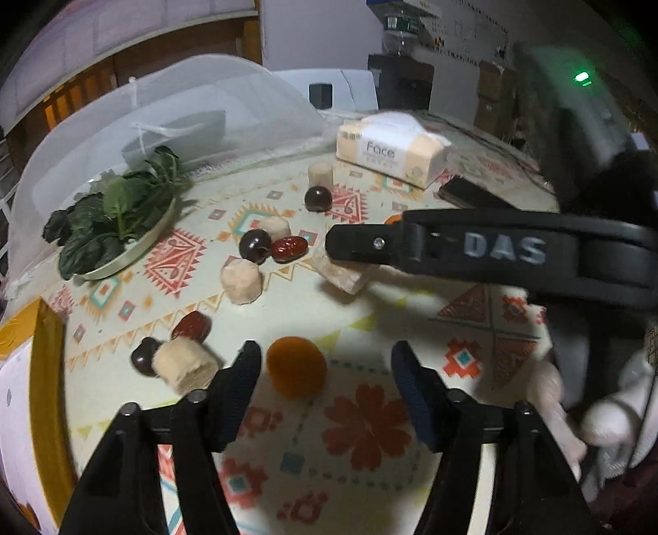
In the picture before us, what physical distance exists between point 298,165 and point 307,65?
1.221 metres

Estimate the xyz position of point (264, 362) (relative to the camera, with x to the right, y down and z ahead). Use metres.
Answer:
(-0.040, 0.054, 0.153)

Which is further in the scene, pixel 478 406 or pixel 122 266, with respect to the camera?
pixel 122 266

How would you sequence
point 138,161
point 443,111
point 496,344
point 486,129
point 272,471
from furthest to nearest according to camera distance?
1. point 486,129
2. point 443,111
3. point 138,161
4. point 496,344
5. point 272,471

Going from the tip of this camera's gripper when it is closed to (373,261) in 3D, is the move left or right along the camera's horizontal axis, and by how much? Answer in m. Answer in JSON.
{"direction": "right", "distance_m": 0.021}

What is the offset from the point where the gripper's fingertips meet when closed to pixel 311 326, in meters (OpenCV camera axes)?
(-0.010, -0.002, 0.042)

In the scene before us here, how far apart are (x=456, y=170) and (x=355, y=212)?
231mm

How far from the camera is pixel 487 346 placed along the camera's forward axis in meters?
0.158

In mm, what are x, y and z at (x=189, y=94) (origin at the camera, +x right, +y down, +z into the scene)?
(-218, -294, 276)

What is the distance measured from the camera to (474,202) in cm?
26.4

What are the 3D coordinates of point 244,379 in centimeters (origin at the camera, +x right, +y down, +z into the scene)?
(-3.0, 3.7, 8.5)

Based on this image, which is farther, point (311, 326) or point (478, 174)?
point (478, 174)

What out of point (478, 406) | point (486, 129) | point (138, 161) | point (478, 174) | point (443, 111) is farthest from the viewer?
point (486, 129)

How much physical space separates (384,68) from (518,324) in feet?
5.103

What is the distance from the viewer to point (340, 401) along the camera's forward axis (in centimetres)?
13.9

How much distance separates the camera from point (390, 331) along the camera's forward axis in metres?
0.170

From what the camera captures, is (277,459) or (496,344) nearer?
(277,459)

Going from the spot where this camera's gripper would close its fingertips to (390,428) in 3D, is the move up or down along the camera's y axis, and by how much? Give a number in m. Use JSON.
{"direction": "down", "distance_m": 0.053}

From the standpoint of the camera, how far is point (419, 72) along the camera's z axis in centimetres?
103.7

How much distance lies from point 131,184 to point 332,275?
238 mm

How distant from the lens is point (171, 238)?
0.235m

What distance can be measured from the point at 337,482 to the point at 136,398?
0.146 meters

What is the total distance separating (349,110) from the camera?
792 millimetres

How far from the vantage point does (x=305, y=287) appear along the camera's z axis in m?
0.194

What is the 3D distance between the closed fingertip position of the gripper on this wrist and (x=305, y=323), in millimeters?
46

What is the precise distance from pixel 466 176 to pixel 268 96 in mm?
335

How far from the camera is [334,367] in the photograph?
0.153m
